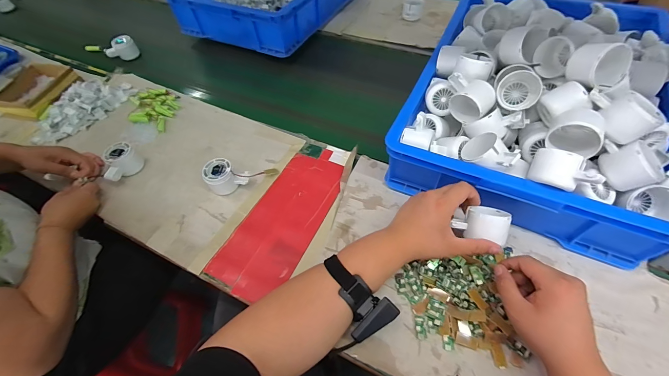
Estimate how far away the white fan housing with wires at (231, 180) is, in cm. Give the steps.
Opposite edges: (209, 160), (277, 174)
Physical size ≈ 13.6 cm
Apparent size = √((277 − 209)² + (174 − 160)²) = 69 px
Focal length ≈ 300 px
Distance = focal length × physical size / apparent size = 300 × 13.6 / 69 = 59.1 cm
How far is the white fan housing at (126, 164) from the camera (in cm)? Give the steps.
Opposite edges: (103, 160), (144, 160)
Physical size ≈ 8.6 cm
Apparent size = 144 − 103 = 41 px
Distance = focal length × physical size / apparent size = 300 × 8.6 / 41 = 62.9 cm
